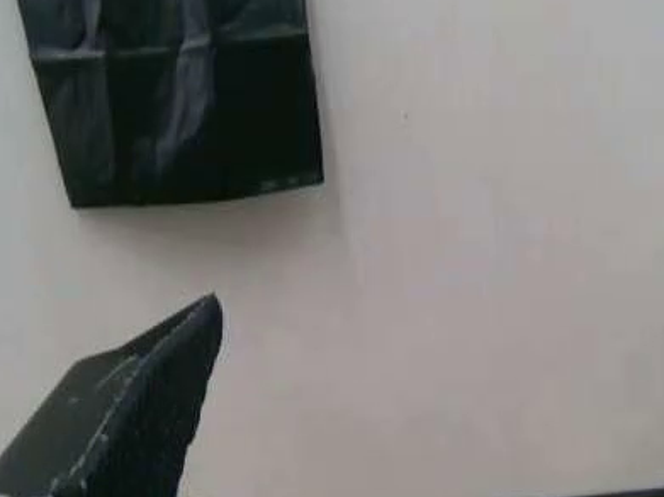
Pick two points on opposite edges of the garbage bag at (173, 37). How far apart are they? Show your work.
Real span ≈ 29.4 cm
Opposite edges: (31, 54), (306, 22)
Span in the image = √((306 − 31)² + (54 − 22)²) = 277 px
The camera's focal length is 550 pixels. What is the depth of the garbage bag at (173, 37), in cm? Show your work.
Distance from the camera = focal length × real span ÷ span in the image = 550 × 29.4 ÷ 277 = 58.4 cm
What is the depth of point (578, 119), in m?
0.586
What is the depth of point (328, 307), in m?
0.662
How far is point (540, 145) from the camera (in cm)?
59.6
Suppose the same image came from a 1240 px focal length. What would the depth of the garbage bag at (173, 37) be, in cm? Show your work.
Distance from the camera = focal length × real span ÷ span in the image = 1240 × 29.4 ÷ 277 = 131.6 cm
